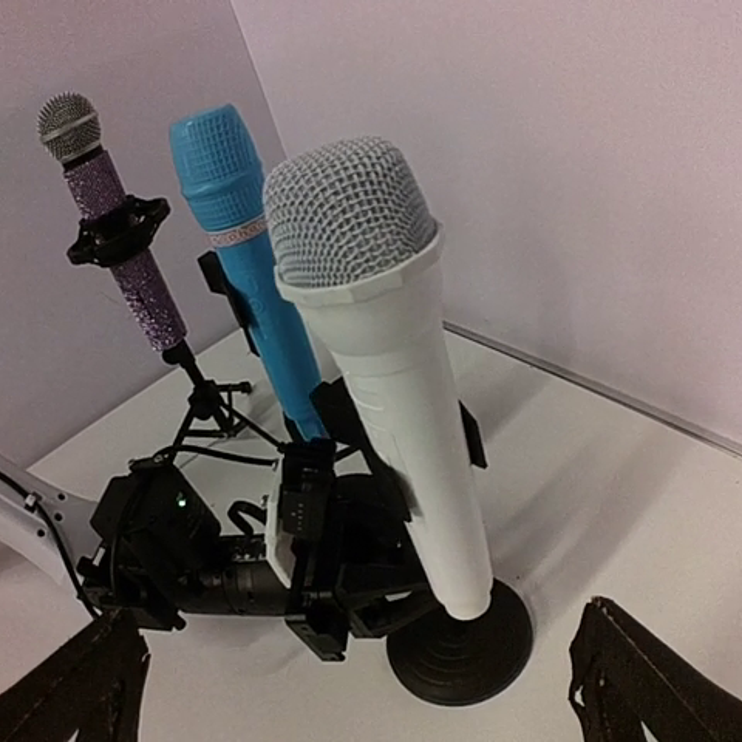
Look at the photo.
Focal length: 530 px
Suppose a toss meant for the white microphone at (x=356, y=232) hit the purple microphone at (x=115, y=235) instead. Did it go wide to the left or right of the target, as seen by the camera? Left
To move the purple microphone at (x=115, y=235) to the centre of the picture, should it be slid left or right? Right
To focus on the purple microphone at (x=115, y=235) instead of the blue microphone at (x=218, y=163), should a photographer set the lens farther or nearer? Farther
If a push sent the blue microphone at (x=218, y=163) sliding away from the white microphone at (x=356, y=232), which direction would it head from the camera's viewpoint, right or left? Left
